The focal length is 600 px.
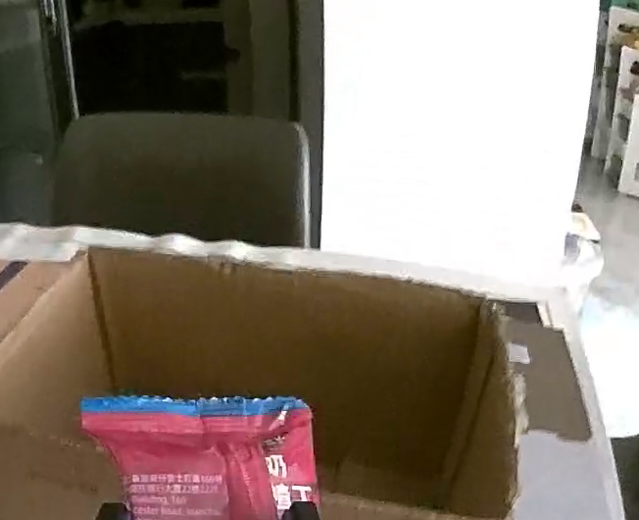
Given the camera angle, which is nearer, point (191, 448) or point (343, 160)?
point (191, 448)

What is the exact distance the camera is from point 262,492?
0.114 m

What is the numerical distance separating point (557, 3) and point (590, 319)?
1.214 meters

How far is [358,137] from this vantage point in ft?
4.524

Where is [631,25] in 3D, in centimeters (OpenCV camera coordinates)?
(204.3, -155.1, 331.5)

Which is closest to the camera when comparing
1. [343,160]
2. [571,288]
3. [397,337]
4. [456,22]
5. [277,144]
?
[397,337]

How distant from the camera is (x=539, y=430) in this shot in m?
0.440

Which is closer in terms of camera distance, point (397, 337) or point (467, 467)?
point (467, 467)

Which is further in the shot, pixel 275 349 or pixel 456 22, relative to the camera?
pixel 456 22

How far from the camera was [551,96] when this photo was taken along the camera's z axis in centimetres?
125.2

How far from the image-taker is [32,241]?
0.688 metres

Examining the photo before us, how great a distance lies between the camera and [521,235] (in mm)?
1413

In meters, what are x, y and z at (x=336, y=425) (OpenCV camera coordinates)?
(0.012, 0.101, 0.363)

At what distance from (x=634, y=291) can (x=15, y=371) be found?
2420 millimetres

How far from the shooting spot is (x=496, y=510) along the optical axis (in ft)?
0.673

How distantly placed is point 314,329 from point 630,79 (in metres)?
3.633

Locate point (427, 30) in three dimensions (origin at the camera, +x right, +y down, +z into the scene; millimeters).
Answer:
(248, -498, 1240)

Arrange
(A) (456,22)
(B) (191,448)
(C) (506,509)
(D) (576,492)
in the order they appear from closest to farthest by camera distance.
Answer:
(B) (191,448), (C) (506,509), (D) (576,492), (A) (456,22)

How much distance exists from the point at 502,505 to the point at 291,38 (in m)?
1.369

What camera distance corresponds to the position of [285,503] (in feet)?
0.375

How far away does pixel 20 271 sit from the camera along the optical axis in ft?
2.036

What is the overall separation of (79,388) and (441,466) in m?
0.228

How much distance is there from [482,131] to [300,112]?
1.367 feet
